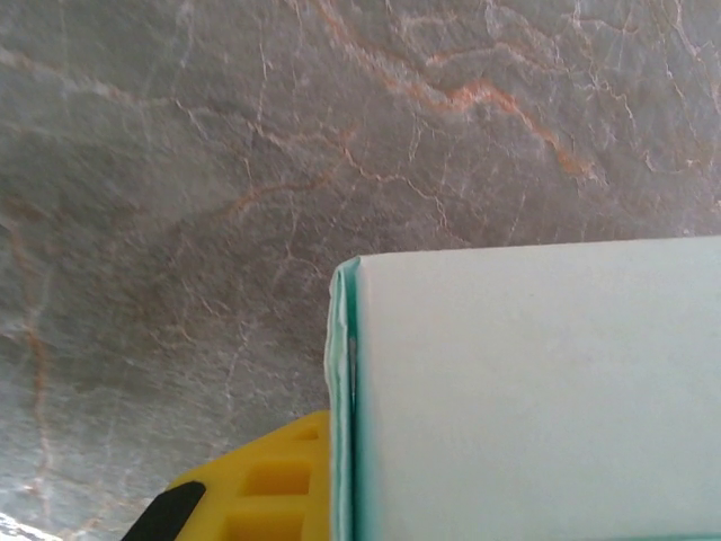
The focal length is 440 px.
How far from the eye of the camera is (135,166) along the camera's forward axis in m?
0.100

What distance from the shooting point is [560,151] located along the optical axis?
0.178 metres

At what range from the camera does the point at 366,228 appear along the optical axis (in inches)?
5.31

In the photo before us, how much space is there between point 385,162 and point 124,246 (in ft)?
0.249

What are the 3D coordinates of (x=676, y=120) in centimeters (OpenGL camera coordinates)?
(16.4, 7.7, -22.4)

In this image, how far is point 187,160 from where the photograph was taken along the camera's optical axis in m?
0.105

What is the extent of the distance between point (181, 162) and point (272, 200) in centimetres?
2.4

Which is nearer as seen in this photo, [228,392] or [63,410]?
[63,410]

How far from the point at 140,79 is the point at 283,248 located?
0.170ft

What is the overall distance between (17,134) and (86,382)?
0.055m

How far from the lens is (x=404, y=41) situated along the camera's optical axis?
0.132 metres

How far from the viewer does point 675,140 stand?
0.226 m

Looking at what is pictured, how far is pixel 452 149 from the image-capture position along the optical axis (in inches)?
5.82

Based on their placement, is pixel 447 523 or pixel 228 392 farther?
pixel 228 392

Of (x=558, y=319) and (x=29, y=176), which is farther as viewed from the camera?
(x=29, y=176)

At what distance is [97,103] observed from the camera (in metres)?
0.094

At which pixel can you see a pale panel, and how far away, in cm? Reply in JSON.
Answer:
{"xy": [530, 393], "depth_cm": 5.3}

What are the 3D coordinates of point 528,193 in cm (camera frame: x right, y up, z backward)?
(6.8, 3.0, -17.2)
